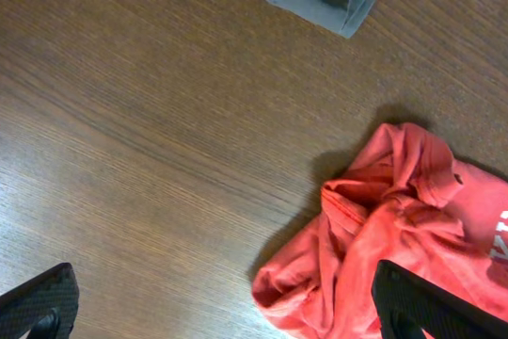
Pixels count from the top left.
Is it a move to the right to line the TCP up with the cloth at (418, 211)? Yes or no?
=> Yes
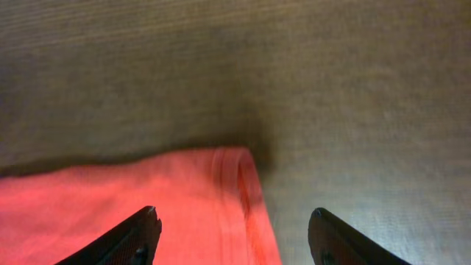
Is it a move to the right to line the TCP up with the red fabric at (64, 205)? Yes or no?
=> No
